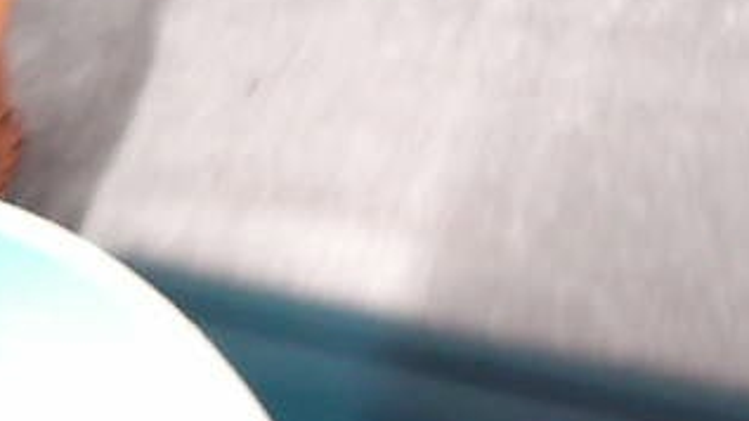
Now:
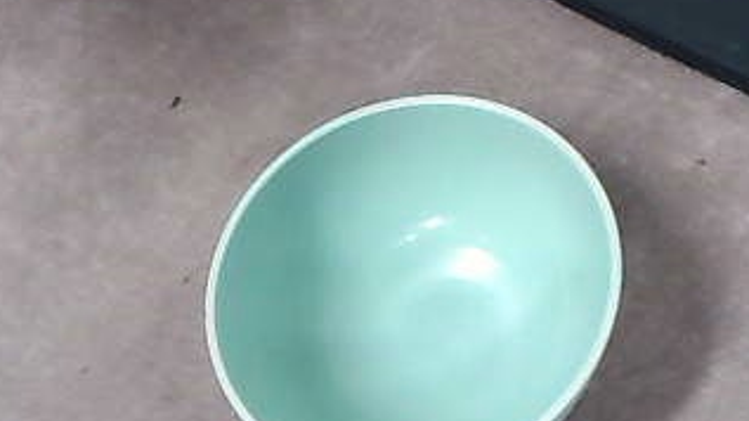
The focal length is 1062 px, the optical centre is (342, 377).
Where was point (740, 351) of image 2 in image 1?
out of view
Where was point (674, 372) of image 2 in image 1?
out of view
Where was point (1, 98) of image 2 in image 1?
out of view
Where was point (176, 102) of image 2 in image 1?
out of view
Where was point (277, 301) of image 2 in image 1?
out of view
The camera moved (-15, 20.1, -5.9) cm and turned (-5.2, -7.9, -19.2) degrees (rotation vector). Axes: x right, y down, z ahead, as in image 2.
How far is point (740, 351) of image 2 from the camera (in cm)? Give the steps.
Match in image 1: out of view, so can't triangulate
Estimated depth ≈ 32.3 cm
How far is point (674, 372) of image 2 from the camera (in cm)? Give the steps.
Match in image 1: out of view, so can't triangulate
Estimated depth ≈ 32.7 cm
